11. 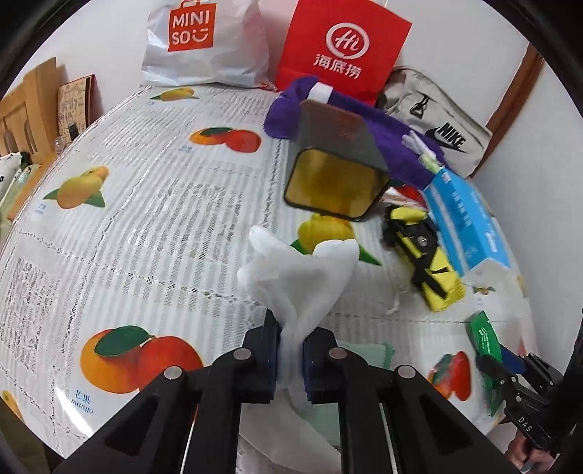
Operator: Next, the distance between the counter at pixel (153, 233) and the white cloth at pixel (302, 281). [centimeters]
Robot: approximately 11.5cm
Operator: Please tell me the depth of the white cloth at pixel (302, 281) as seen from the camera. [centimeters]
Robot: approximately 10.5cm
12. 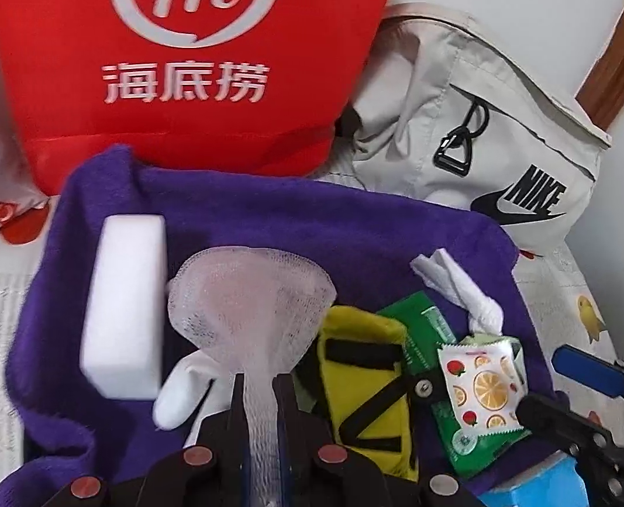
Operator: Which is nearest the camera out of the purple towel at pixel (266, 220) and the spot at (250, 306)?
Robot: the spot at (250, 306)
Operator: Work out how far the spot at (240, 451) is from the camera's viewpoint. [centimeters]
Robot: approximately 7.3cm
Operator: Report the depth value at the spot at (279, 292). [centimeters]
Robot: approximately 15.1cm
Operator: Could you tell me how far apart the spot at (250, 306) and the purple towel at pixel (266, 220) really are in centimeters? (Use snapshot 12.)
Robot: approximately 11.2cm
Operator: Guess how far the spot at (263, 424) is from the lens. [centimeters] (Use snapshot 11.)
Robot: approximately 9.6cm
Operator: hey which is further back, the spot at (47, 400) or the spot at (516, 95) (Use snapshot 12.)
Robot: the spot at (516, 95)
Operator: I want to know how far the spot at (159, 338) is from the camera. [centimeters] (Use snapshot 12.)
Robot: approximately 13.8cm
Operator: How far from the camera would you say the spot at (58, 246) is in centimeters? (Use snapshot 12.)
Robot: approximately 15.7cm
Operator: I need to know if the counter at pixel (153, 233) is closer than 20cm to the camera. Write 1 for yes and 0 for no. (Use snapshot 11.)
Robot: 1
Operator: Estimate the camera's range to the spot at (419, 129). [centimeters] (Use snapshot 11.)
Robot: approximately 39.2cm
